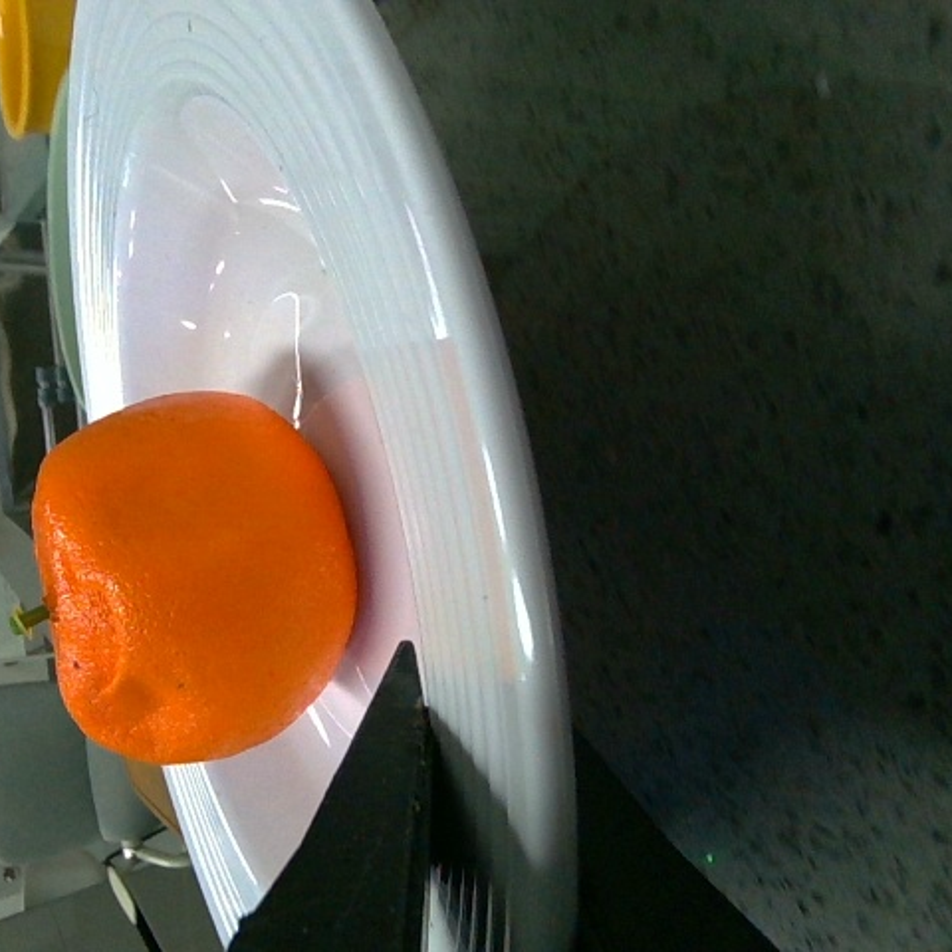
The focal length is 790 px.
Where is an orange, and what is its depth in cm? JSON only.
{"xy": [197, 556], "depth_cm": 13.5}
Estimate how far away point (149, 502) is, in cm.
13.8
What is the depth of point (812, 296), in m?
0.124
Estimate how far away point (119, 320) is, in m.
0.213
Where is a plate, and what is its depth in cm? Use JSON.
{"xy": [272, 242], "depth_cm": 16.2}
